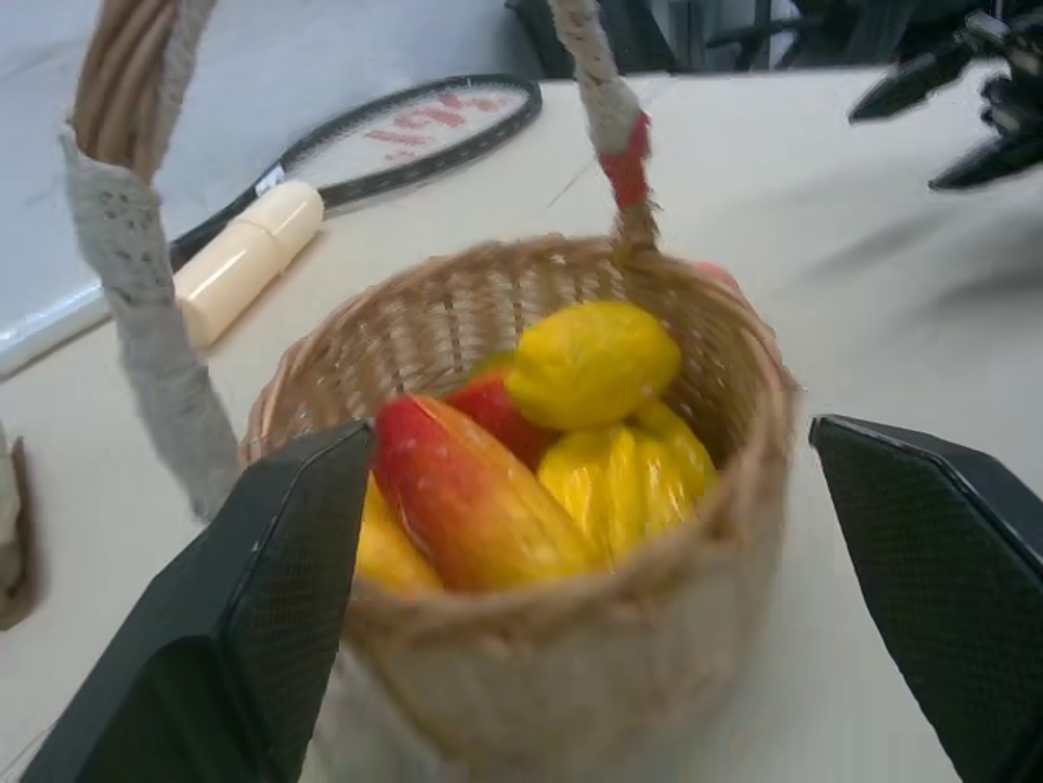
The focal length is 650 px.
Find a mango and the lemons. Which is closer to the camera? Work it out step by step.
Mango: at (475, 509), depth ≈ 20.5 cm
Lemons: at (592, 364), depth ≈ 23.6 cm
Depths: 20.5 < 23.6
Closer to the camera: mango
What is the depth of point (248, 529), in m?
0.066
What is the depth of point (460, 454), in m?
0.215
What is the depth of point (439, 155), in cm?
65.2
